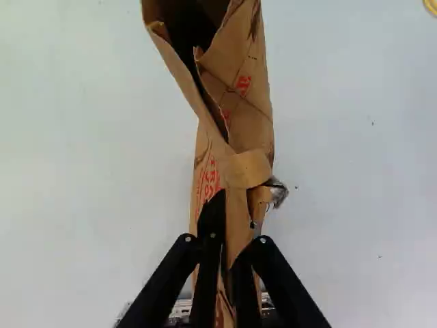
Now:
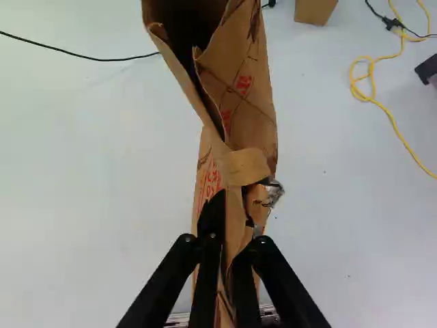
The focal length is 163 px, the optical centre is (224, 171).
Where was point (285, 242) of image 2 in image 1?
[306, 218]
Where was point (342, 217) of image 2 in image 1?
[385, 186]
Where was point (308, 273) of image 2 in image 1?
[331, 254]
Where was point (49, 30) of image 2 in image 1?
out of view
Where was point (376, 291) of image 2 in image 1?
[407, 272]
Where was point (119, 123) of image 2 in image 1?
[62, 47]
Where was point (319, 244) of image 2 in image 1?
[350, 221]
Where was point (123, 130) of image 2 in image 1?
[70, 58]
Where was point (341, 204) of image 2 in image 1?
[387, 169]
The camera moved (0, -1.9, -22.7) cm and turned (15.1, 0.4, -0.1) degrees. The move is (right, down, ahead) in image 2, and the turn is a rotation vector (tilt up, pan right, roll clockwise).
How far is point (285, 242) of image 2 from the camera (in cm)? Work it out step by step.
Match in image 1: (306, 218)
Lens distortion: small
Without the rotation = (306, 218) rotated by (-15.1, -0.4, 0.1) degrees = (314, 270)
Disparity in x = 314 - 285 = 29 px
Pixels from centre = 314 - 224 = 90 px
Depth = (focal length * move right - pixels from centre * move ahead) / disparity = (163 * 0 - 90 * (-22.7)) / 29 = (0 - (-2043)) / 29 = 2043 / 29 = 70.4 cm
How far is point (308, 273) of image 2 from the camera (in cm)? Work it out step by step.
Match in image 1: (331, 254)
Lens distortion: small
Without the rotation = (331, 254) rotated by (-15.1, -0.4, 0.1) degrees = (350, 318)
Disparity in y = 318 - 273 = 45 px
Pixels from centre = 318 - 171 = 147 px
Depth = (focal length * move down - pixels from centre * move ahead) / disparity = (163 * (-1.9) - 147 * (-22.7)) / 45 = (-309.7 - (-3336.9)) / 45 = 3027.2 / 45 = 67.3 cm
